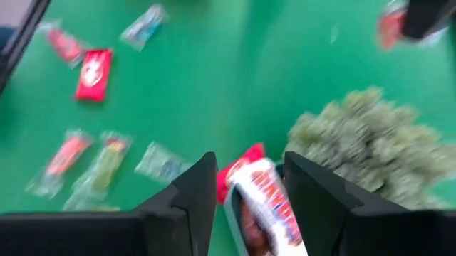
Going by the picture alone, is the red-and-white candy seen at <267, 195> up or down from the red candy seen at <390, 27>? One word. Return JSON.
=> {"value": "down"}
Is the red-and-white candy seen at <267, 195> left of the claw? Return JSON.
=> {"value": false}
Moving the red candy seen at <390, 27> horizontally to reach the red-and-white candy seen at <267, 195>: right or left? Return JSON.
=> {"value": "left"}
